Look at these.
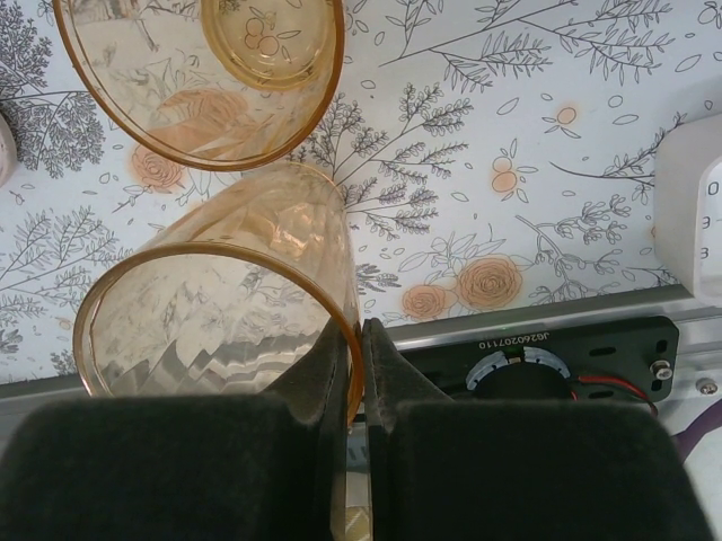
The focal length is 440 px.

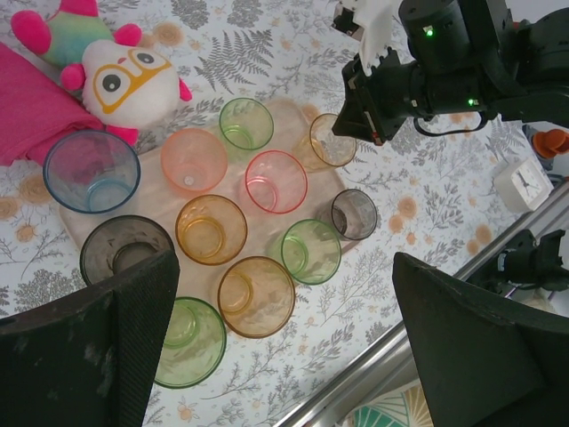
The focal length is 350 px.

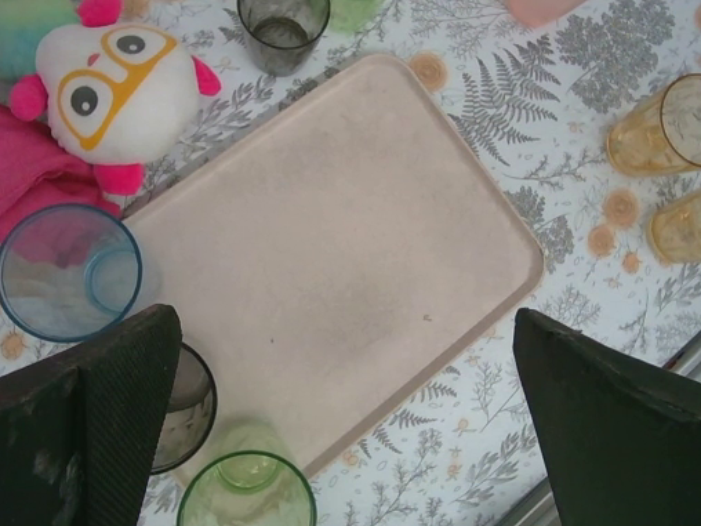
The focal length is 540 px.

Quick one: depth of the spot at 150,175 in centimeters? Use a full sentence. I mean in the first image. The depth of the spot at 150,175 is 24.7 centimeters.
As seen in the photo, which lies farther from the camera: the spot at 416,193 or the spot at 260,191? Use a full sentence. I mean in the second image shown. Comparing the spot at 416,193 with the spot at 260,191, the object at greater depth is the spot at 416,193.
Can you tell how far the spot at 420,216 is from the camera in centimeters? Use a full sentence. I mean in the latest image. The spot at 420,216 is at a depth of 50.2 centimeters.
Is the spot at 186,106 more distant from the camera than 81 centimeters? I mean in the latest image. no
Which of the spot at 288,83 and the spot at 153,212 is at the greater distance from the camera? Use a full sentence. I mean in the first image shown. Comparing the spot at 288,83 with the spot at 153,212, the object at greater depth is the spot at 153,212.
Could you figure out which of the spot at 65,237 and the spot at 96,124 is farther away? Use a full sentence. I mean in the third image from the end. Between the spot at 65,237 and the spot at 96,124, the one lying at greater depth is the spot at 65,237.
